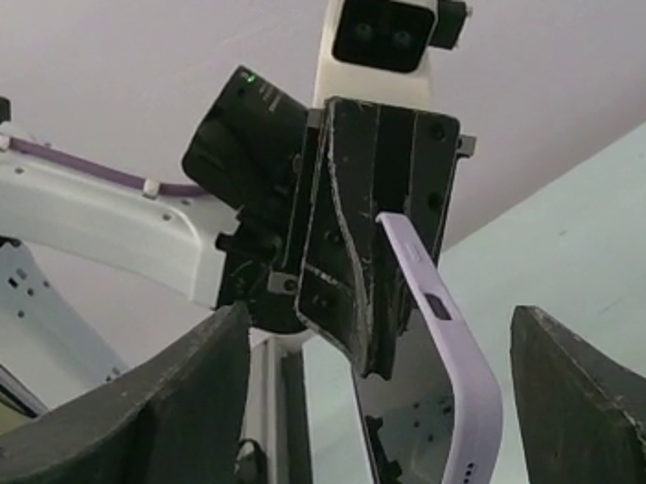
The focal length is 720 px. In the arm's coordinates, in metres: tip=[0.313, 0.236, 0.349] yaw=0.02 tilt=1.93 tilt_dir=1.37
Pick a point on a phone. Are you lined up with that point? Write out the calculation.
Phone: at (433, 416)
Going straight down, the gripper lands at: (467, 441)
Error right in the picture ≈ -0.011 m
Error up in the picture ≈ 0.019 m
Picture right, in the arm's axes = (cos(yaw), sin(yaw)) = (cos(0.02), sin(0.02)) = (1.000, 0.020)
Picture up, in the arm's axes = (-sin(yaw), cos(yaw)) = (-0.020, 1.000)
Move = error right * picture right + error up * picture up = -0.011 * (1.000, 0.020) + 0.019 * (-0.020, 1.000) = (-0.011, 0.019) m
Goal = tip + move = (0.313, 0.236) + (-0.011, 0.019) = (0.302, 0.255) m
Distance to move = sqrt((-0.011)^2 + 0.019^2) = 0.022 m
Lined up (within 0.02 m)? 0.022 >= 0.02, so no
